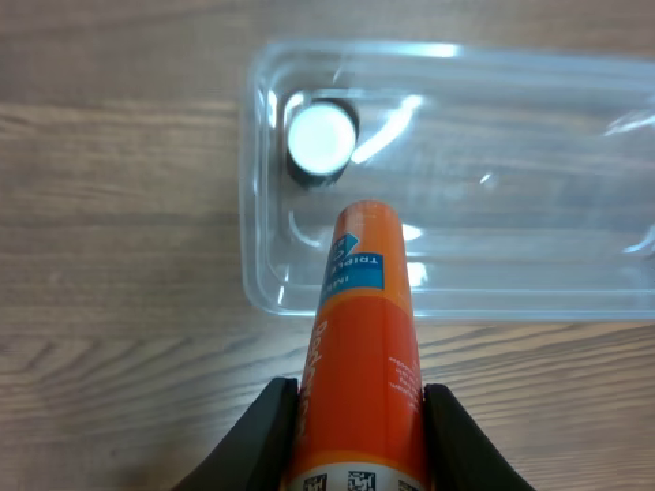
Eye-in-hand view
Question: Estimate how far from the lens point column 135, row 176 is.
A) 60.4 centimetres
B) 30.1 centimetres
Answer: B

Question: I want to know how far point column 639, row 122 is from the camera.
A) 30.8 centimetres
B) 11.4 centimetres
C) 18.7 centimetres
Answer: A

Question: Estimate how far from the lens point column 213, row 48 is.
A) 28.6 centimetres
B) 62.9 centimetres
C) 138.2 centimetres
D) 303.5 centimetres
Answer: A

Question: Check: point column 307, row 449 nearer than 20 centimetres to camera?
A) Yes
B) No
Answer: A

